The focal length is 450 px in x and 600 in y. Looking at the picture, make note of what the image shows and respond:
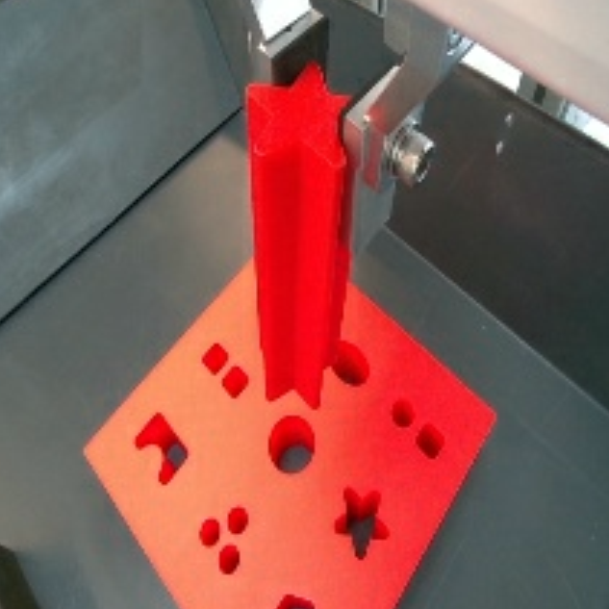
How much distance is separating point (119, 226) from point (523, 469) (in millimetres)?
452

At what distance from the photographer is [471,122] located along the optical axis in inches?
15.05

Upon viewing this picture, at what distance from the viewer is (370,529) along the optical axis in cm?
34.6

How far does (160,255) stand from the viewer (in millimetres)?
493

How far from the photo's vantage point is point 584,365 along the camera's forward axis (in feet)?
1.29

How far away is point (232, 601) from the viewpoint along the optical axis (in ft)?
0.99

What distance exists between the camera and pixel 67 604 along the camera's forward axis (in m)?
0.35

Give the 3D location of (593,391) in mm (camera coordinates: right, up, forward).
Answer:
(256, -57, 398)

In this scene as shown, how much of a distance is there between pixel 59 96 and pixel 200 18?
18.7cm

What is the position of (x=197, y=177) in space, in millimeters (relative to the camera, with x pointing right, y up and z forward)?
(-129, 116, 541)

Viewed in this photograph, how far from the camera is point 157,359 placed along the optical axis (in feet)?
1.44

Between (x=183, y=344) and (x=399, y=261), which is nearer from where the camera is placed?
(x=183, y=344)

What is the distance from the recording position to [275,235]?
0.447 feet

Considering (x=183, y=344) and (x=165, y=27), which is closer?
(x=183, y=344)

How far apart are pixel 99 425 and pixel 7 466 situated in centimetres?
8.2

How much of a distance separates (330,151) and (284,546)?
25.3 centimetres

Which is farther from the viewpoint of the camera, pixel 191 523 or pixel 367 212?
pixel 191 523

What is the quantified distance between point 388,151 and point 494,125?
302 mm

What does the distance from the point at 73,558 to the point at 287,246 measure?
335 millimetres

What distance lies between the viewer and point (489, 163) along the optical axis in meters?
0.39

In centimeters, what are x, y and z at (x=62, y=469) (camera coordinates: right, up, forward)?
(-21.4, -10.9, 39.8)

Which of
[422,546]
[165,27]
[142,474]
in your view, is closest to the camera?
[422,546]

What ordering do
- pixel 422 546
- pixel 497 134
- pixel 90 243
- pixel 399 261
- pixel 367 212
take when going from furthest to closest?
pixel 90 243 > pixel 399 261 > pixel 497 134 > pixel 422 546 > pixel 367 212
